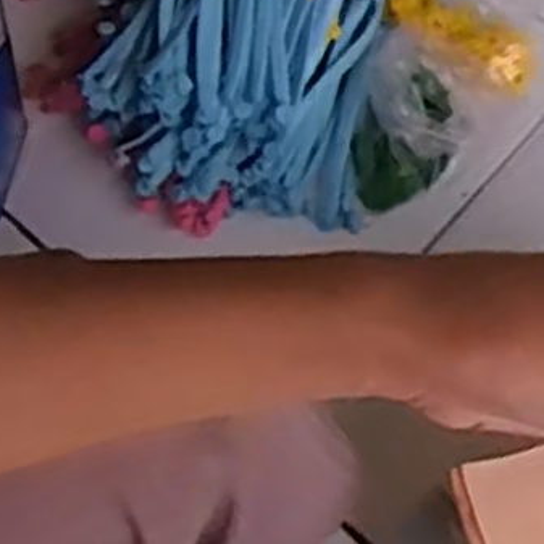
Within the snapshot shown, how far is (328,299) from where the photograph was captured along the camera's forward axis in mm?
293

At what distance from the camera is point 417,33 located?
0.834m

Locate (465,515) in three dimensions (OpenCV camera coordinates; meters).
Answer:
(0.080, 0.101, 0.525)

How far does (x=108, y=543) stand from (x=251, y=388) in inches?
3.54

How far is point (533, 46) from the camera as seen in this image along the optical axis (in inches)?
34.70

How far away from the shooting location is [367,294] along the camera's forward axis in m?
0.290

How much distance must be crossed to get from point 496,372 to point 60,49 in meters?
0.637

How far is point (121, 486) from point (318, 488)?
8.07 inches

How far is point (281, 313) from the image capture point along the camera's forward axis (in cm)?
29.6

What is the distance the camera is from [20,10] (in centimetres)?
86.2

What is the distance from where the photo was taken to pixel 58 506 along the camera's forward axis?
1.185 ft

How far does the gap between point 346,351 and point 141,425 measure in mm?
71

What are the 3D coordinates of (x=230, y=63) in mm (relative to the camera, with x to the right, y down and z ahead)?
(-27, -137, 772)

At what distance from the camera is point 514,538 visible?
0.520 meters

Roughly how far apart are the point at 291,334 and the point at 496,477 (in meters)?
0.258

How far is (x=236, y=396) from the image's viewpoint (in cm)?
31.7

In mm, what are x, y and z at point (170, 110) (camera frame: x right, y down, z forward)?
(-65, -103, 754)
